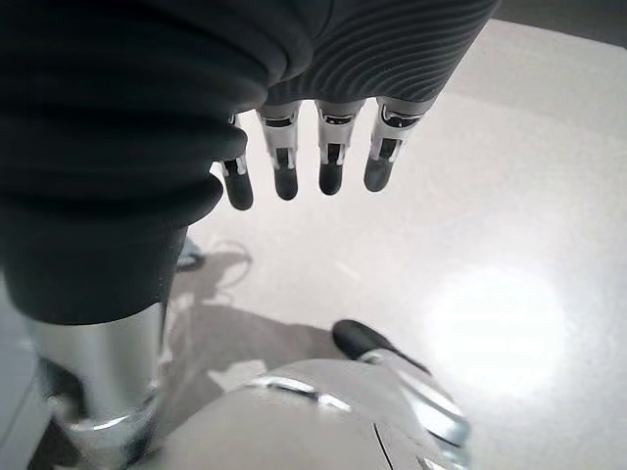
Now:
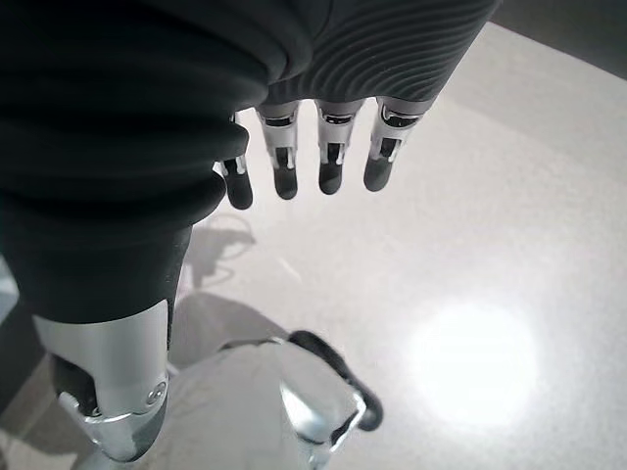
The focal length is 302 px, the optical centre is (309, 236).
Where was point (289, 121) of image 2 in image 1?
on the gripper
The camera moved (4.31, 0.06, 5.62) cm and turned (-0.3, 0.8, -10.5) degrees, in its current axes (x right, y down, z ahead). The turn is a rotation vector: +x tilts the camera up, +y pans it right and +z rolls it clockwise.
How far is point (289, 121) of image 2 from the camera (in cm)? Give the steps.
Same point in image 1: it moves with the camera, so can't triangulate
Estimated depth ~ 14.8 cm
